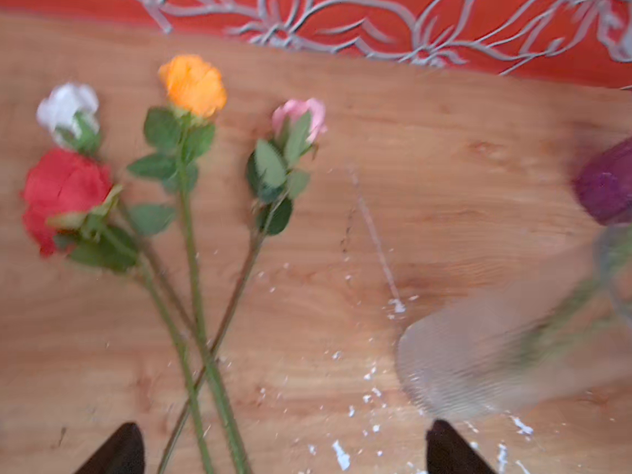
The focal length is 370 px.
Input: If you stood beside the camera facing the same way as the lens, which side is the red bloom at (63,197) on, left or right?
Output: left
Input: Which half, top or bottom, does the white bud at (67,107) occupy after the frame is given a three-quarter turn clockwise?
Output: bottom
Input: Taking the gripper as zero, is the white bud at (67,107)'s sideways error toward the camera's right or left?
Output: left
